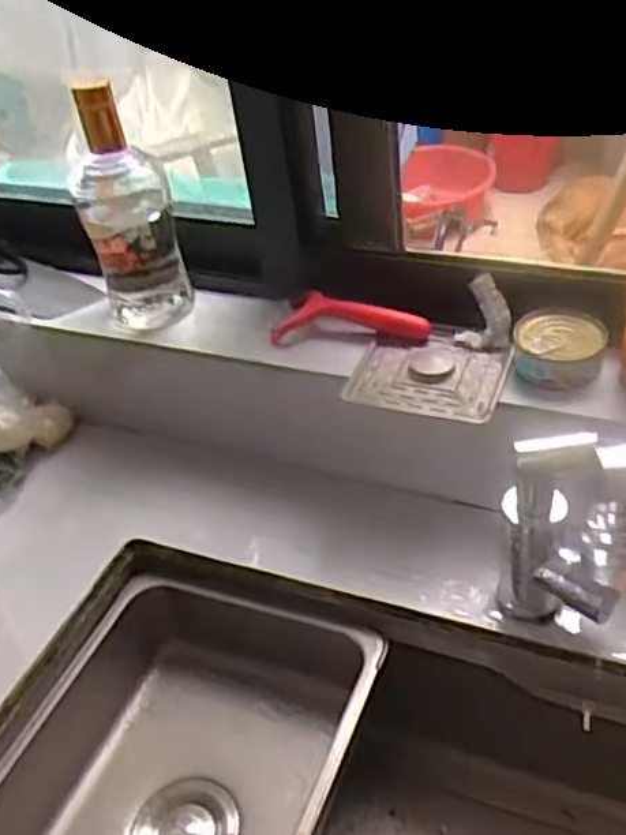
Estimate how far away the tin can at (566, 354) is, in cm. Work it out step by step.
Endpoints: (512, 345), (607, 345)
True size: about 7.7 cm
Size in pixels = 607 - 512 = 95 px
Focal length: about 810 px
Distance from the camera = focal length * true size / size in pixels = 810 * 7.7 / 95 = 65.7 cm
